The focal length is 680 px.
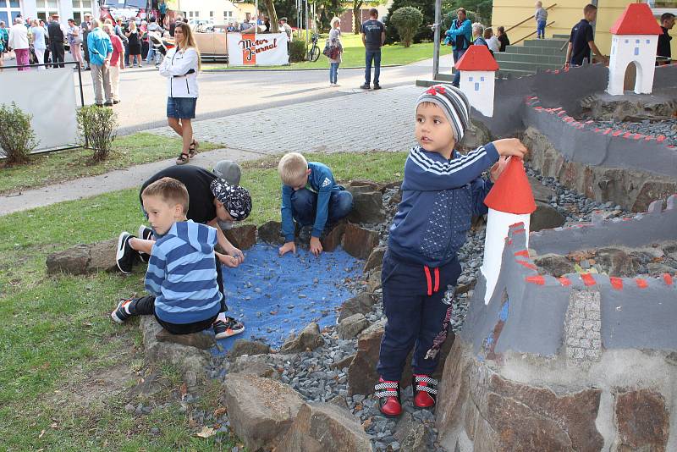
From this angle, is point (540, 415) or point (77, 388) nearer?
point (540, 415)

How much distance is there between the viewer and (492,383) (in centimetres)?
275

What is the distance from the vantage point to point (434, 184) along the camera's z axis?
3137mm

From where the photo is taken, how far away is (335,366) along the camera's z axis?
12.6 feet

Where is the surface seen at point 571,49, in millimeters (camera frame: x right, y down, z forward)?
(4253, -3219, 12422)

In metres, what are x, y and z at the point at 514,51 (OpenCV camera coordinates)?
(4.11, -4.07, 15.84)

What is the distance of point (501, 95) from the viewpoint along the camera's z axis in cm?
809

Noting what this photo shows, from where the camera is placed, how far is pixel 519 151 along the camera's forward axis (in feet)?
9.69

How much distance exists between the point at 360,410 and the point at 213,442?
76cm

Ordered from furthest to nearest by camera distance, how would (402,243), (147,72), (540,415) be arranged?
(147,72), (402,243), (540,415)

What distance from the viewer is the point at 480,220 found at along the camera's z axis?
577cm

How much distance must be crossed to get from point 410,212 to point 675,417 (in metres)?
1.42

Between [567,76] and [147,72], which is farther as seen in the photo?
[147,72]

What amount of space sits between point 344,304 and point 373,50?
43.6 feet

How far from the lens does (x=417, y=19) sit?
112 ft

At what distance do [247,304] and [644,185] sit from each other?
3.35 meters

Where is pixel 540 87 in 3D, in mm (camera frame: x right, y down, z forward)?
(2622, -1797, 8844)

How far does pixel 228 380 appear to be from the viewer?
356 cm

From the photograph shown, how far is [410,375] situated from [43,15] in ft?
134

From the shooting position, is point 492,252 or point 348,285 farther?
point 348,285

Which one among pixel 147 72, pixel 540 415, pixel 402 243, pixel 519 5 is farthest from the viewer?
pixel 147 72

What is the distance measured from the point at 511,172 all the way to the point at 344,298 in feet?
7.60

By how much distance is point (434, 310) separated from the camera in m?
3.35
